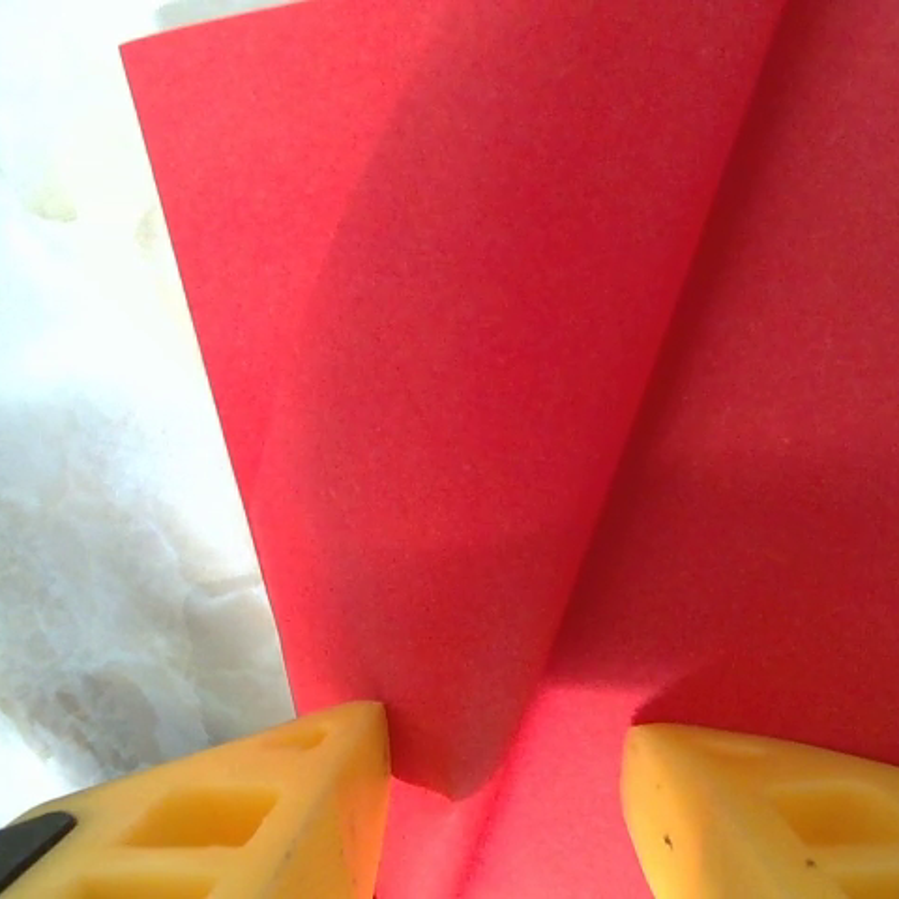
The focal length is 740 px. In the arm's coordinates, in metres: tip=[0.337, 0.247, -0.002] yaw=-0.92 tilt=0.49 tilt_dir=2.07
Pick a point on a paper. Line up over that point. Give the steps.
Paper: at (487, 375)
Spot straight below the gripper: (528, 735)
Offset right in the picture ≈ -0.002 m
Offset up in the picture ≈ 0.048 m
Picture right, in the arm's axes = (cos(yaw), sin(yaw)) = (cos(-0.92), sin(-0.92)) = (0.606, -0.796)
Picture up, in the arm's axes = (-sin(yaw), cos(yaw)) = (0.796, 0.606)
Move = offset right * picture right + offset up * picture up = -0.002 * (0.606, -0.796) + 0.048 * (0.796, 0.606) = (0.037, 0.031) m
New position = tip + move = (0.337, 0.247) + (0.037, 0.031) = (0.374, 0.278) m
Distance to move = sqrt(0.037^2 + 0.031^2) = 0.048 m
Already lined up (within 0.02 m)? 0.048 >= 0.02, so no
